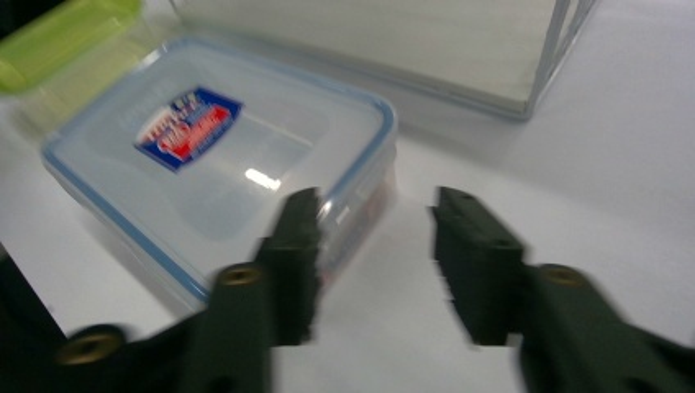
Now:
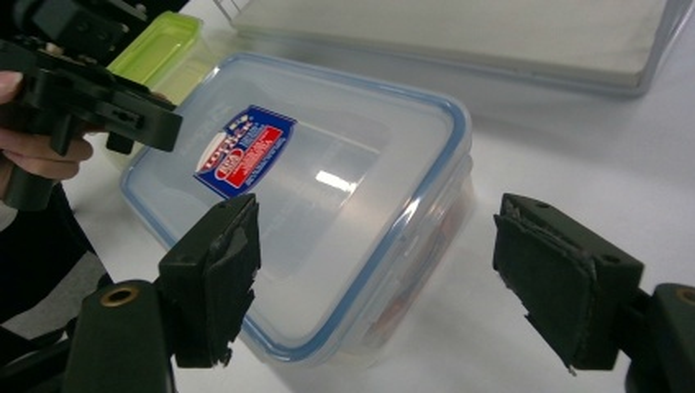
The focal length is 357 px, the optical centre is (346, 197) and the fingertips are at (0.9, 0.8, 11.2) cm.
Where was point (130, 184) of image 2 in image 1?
[55, 150]
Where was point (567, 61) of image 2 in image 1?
[476, 86]
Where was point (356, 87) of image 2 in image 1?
[301, 81]
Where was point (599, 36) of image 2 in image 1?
[499, 70]
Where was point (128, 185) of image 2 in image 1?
[53, 151]
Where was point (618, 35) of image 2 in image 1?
[513, 71]
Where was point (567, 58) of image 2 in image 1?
[476, 83]
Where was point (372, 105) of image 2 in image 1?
[314, 98]
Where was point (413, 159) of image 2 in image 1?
[348, 145]
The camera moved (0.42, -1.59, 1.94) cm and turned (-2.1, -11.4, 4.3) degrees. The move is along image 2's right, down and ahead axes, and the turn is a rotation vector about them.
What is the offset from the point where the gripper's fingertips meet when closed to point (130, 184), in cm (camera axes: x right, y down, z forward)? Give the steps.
In image 1: (55, 150)
Lens distortion: small
Corrected for the turn = (55, 150) rotated by (2.1, 11.4, -4.3) degrees = (154, 160)
Disparity in x = 154 - 130 = 24 px
Pixels from centre = 154 - 346 = -192 px
Depth = (focal length × move right - pixels from centre × move ahead) / disparity = (357 × 0.42 - (-192) × 1.94) / 24 = (149.94 - (-372.48)) / 24 = 522.42 / 24 = 21.8 cm
Right of the camera = (x - centre x) × depth / focal length = (130 - 346) × 21.8 / 357 = -13.2 cm
Down from the camera = (y - centre y) × depth / focal length = (184 - 197) × 21.8 / 357 = -0.8 cm
Offset = (right, down, depth) - fingertips = (-13.2, -0.8, 21.8) - (0.9, 0.8, 11.2) = (-14.1, -1.6, 10.6) cm
Between the fingers? no
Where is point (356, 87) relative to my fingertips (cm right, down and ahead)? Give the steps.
In image 1: (301, 81)
Lens distortion: small
Corrected for the turn = (301, 81) rotated by (2.1, 11.4, -4.3) degrees = (363, 68)
Disparity in y = 68 - 87 = -19 px
Pixels from centre = 68 - 197 = -129 px
Depth = (focal length × move down - pixels from centre × move ahead) / disparity = (357 × (-1.59) - (-129) × 1.94) / (-19) = (-567.63 - (-250.26)) / (-19) = -317.37 / (-19) = 16.7 cm
Right of the camera = (x - centre x) × depth / focal length = (356 - 346) × 16.7 / 357 = 0.5 cm
Down from the camera = (y - centre y) × depth / focal length = (87 - 197) × 16.7 / 357 = -5.1 cm
Offset = (right, down, depth) - fingertips = (0.5, -5.1, 16.7) - (0.9, 0.8, 11.2) = (-0.4, -5.9, 5.5) cm
Between the fingers? no
